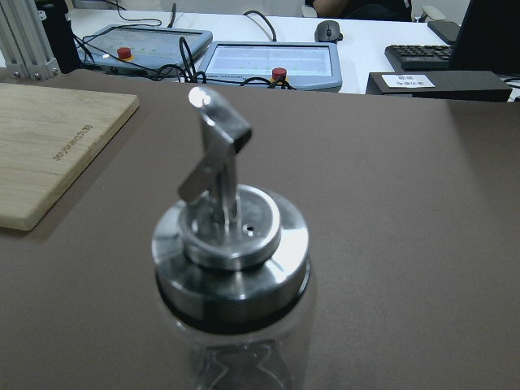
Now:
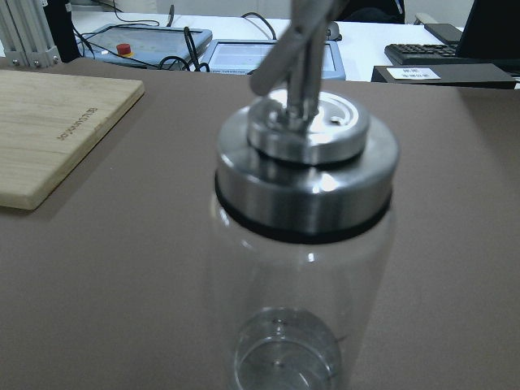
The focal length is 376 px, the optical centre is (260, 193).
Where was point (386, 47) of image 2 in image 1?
[386, 48]
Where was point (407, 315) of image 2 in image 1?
[370, 342]
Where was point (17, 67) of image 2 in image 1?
[18, 79]
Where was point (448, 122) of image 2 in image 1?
[433, 138]
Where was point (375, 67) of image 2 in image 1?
[371, 74]
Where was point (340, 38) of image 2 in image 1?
[340, 38]
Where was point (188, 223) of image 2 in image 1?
hidden
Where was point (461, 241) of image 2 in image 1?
[430, 267]
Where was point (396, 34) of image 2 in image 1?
[397, 33]
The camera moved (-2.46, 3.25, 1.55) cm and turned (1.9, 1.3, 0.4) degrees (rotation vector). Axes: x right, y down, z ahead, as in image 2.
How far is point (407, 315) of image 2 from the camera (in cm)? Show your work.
Match in image 1: (370, 342)
Lens distortion: small
With the camera's turn undone = (370, 342) rotated by (-1.9, -1.3, -0.4) degrees = (363, 355)
Parallax in x = 363 - 407 = -44 px
Pixels from centre = 363 - 260 = 103 px
Depth = (focal length * move right - pixels from centre * move ahead) / parallax = (376 * (-2.46) - 103 * 1.55) / (-44) = (-924.96 - 159.65) / (-44) = -1084.61 / (-44) = 24.7 cm
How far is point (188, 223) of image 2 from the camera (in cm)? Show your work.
Match in image 1: hidden, so can't triangulate
Depth by eye ≈ 31.2 cm
